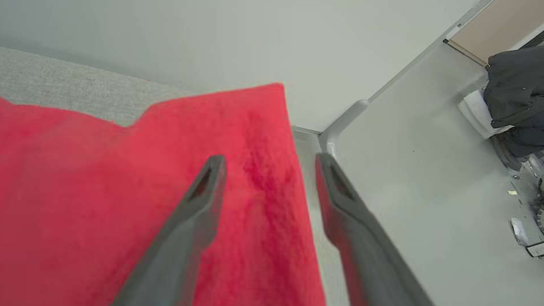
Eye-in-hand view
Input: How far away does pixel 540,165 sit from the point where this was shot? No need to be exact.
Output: Roughly 2.11 m.
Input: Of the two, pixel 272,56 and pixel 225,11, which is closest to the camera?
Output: The nearer one is pixel 225,11.
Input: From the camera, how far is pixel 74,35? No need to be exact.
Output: 0.47 m, roughly.
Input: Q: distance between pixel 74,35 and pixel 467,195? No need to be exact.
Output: Around 1.75 m, point to point.
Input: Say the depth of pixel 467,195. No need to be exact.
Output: I'd estimate 1.49 m.
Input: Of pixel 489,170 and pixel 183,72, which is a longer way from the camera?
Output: Pixel 489,170.
